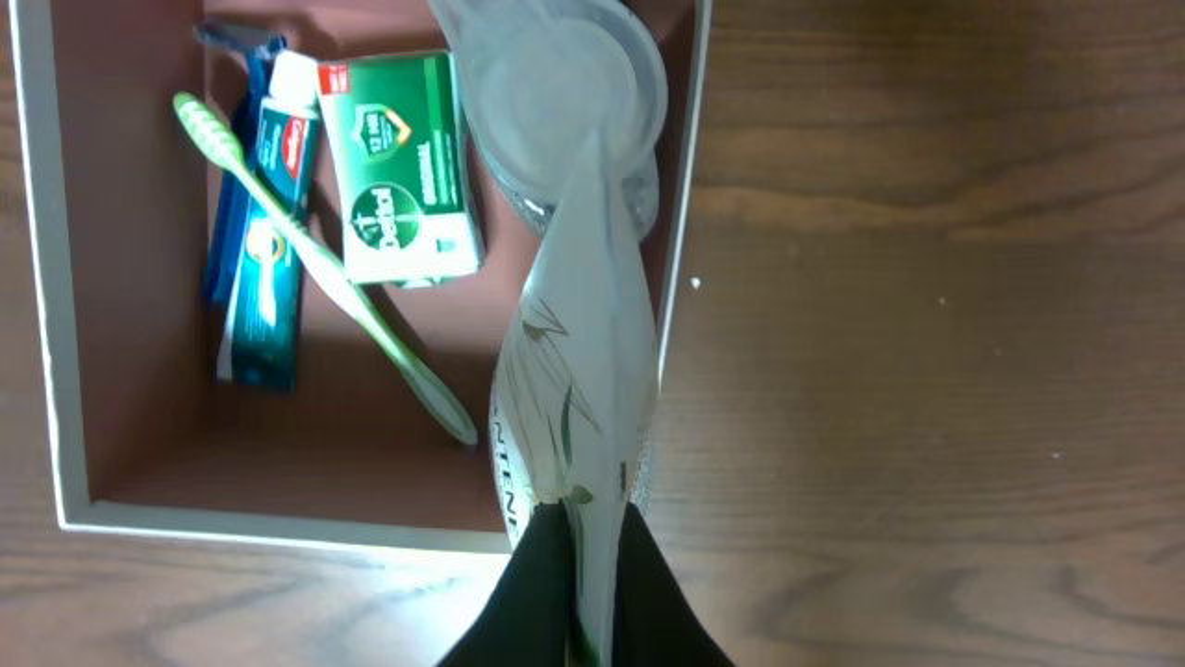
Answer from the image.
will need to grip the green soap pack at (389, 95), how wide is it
approximately 5.1 centimeters

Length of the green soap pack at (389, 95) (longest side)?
approximately 8.9 centimeters

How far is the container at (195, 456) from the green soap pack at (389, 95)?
approximately 16.7 centimeters

